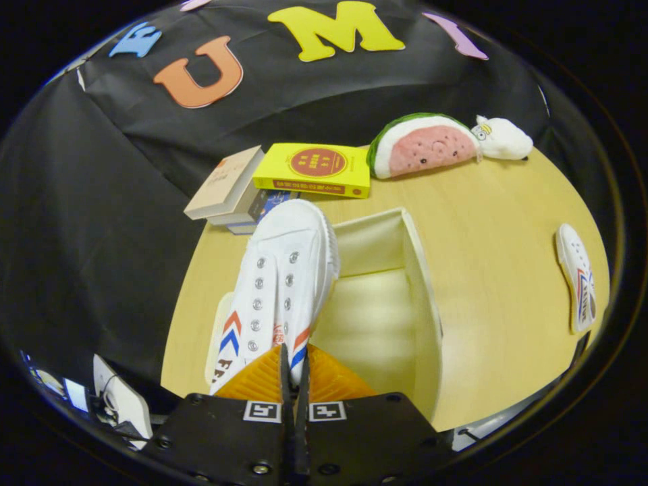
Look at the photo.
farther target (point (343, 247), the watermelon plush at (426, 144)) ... The watermelon plush at (426, 144)
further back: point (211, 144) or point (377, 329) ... Point (211, 144)
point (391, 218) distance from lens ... 22.1 centimeters
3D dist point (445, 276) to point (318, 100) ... 67.1 centimeters
